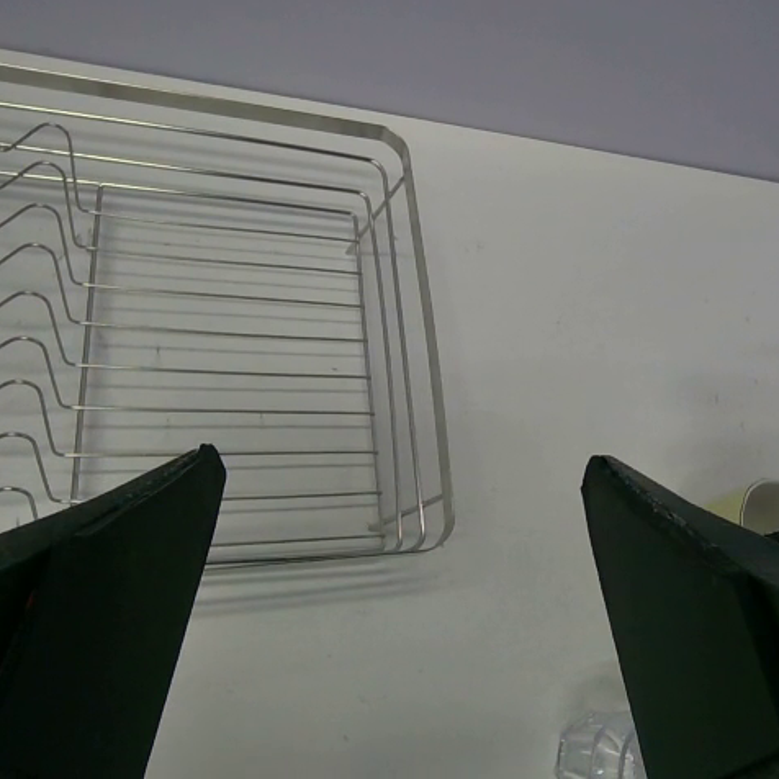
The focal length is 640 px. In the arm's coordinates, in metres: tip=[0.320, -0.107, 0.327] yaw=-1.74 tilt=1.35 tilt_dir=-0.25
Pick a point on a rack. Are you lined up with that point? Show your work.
Rack: at (154, 272)
Going straight down, the gripper lands at: (249, 613)
Error right in the picture ≈ -0.102 m
Error up in the picture ≈ 0.237 m
Picture right, in the arm's axes = (cos(yaw), sin(yaw)) = (cos(-1.74), sin(-1.74)) = (-0.168, -0.986)
Picture up, in the arm's axes = (-sin(yaw), cos(yaw)) = (0.986, -0.168)
Move = error right * picture right + error up * picture up = -0.102 * (-0.168, -0.986) + 0.237 * (0.986, -0.168) = (0.251, 0.061) m
New position = tip + move = (0.320, -0.107) + (0.251, 0.061) = (0.571, -0.046) m
Length of the move = sqrt(0.251^2 + 0.061^2) = 0.258 m
Lined up (within 0.02 m)? 0.258 >= 0.02, so no
